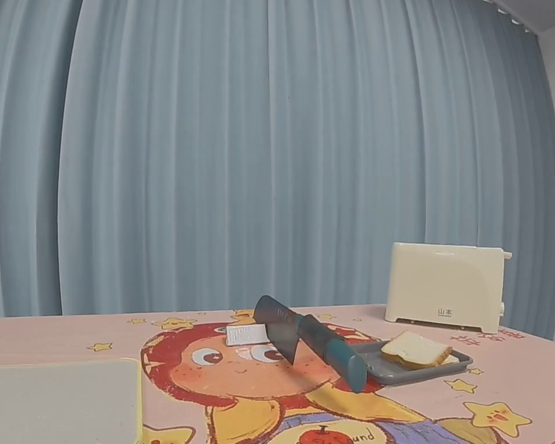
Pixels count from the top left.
Q: How far back from the lens is the spot at 244,77, in centimeters?
A: Around 124.4 centimeters.
Q: From the camera's point of view, is the spot at 108,127 more than 200 centimeters away? True or false?
A: False.
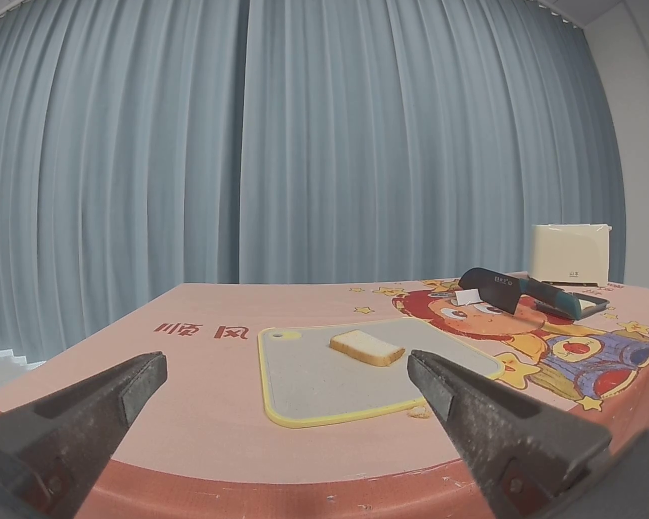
Q: How far back from the lens is the spot at 379,249, in centimeters?
A: Around 125.3 centimeters.
Q: From the camera's point of view, is the spot at 420,320 more than 30 centimeters away? True or false?
A: True.
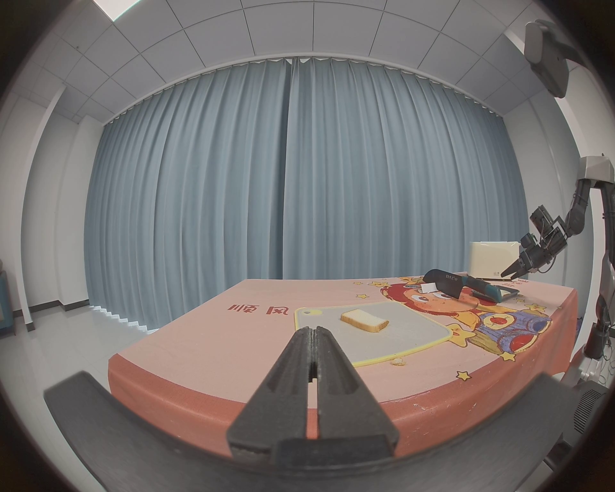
Q: How far back from the lens is the spot at 435,236, in centimeters?
A: Around 119.1 centimeters.
Q: From the camera's point of view, is the spot at 228,184 more than 60 centimeters away? True or false?
A: True.
